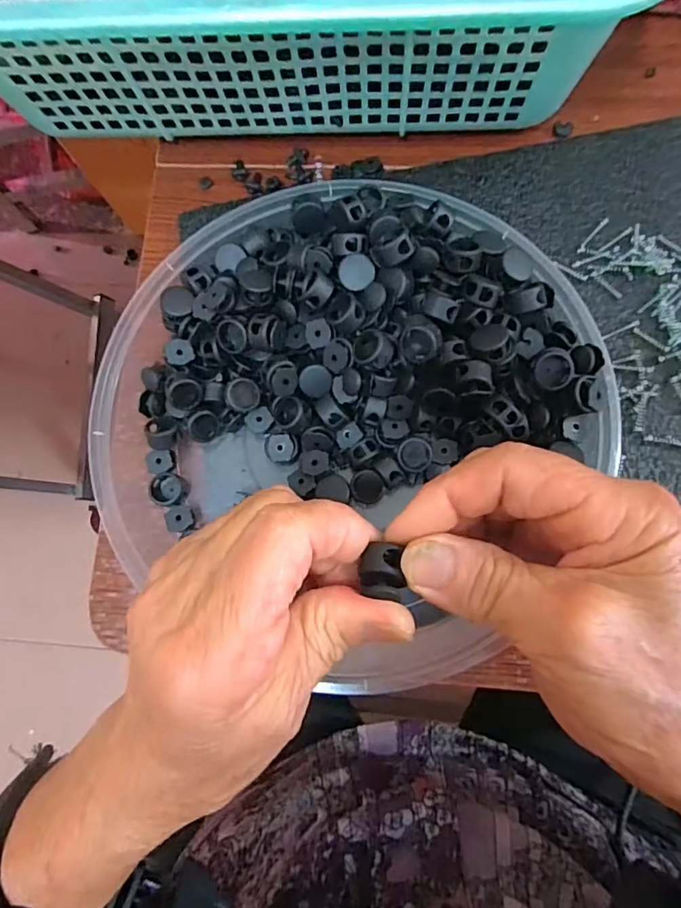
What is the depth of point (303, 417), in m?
0.23
